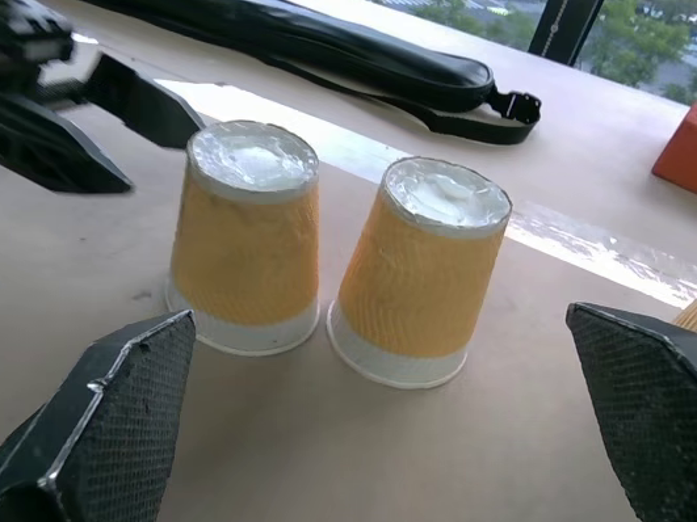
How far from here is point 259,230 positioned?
195 mm

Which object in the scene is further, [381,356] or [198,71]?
[198,71]

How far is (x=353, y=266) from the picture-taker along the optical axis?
231 mm

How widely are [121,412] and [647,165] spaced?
1.615 feet

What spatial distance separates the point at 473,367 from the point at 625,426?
163 mm

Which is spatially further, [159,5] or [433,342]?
[159,5]

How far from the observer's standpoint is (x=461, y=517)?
18.7 centimetres

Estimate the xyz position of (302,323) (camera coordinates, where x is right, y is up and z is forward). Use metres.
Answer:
(-0.021, -0.028, 0.230)

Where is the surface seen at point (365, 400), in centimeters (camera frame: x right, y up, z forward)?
(0.7, -6.0, 22.0)

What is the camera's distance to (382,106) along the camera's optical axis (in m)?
0.458

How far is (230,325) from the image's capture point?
22.2cm

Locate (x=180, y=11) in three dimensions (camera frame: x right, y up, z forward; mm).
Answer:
(-158, 236, 483)

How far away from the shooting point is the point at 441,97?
0.458 meters

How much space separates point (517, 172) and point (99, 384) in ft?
1.252

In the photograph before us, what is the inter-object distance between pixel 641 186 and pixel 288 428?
0.357 m

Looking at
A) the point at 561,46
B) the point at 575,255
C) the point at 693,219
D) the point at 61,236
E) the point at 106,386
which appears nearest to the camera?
the point at 106,386

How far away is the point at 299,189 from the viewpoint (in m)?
0.193

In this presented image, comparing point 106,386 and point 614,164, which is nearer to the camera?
point 106,386

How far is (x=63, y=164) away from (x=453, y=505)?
7.40 inches

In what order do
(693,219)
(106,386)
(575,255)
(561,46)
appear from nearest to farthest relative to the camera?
(106,386) < (575,255) < (693,219) < (561,46)

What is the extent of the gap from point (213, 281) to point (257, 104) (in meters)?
0.246

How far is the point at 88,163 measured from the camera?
179mm

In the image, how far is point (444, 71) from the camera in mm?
462
